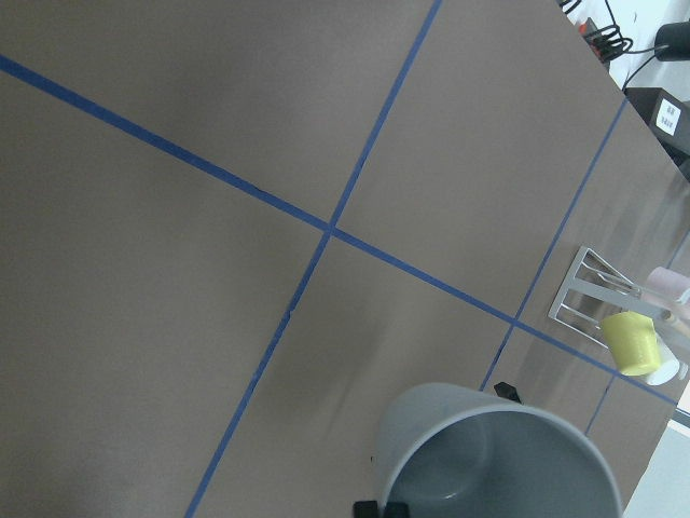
(1) The surface at (370, 60) or the surface at (501, 262): which one is farther away from the camera?
Solution: The surface at (501, 262)
(2) How far off is the surface at (557, 316) from the surface at (501, 262) (cm)?
Solution: About 20.0 centimetres
(3) The surface at (465, 160) is how far from the surface at (198, 104) (cm)?
Solution: About 34.2 centimetres
(4) whats closer to the camera the surface at (465, 160) or the surface at (198, 104)
Solution: The surface at (198, 104)
